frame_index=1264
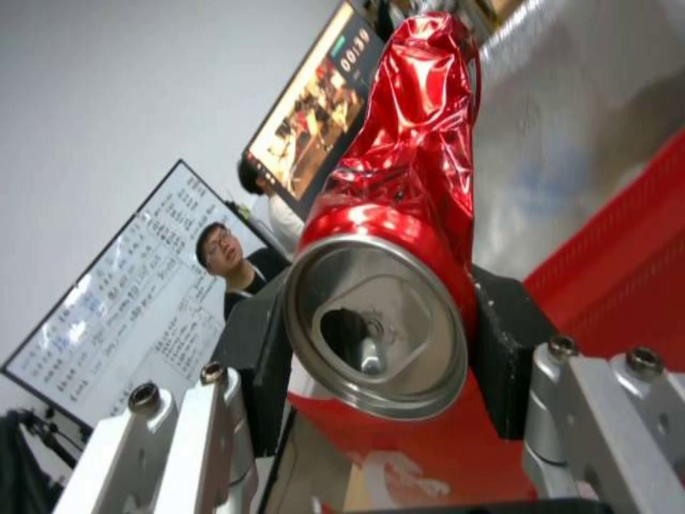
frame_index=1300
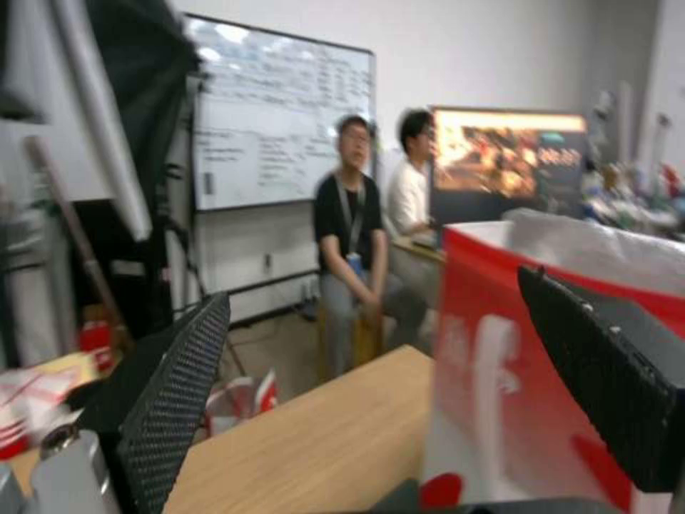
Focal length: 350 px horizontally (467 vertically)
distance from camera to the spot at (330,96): 269 cm
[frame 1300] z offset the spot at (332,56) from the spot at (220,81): 47 cm
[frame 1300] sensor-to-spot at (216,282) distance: 262 cm
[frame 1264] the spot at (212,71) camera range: 334 cm
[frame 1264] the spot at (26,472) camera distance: 84 cm
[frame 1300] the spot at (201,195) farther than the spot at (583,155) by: 85 cm
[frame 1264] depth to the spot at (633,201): 15 cm
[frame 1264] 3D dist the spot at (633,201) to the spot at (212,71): 372 cm
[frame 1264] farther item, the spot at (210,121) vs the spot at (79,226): the spot at (210,121)
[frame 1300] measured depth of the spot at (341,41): 276 cm
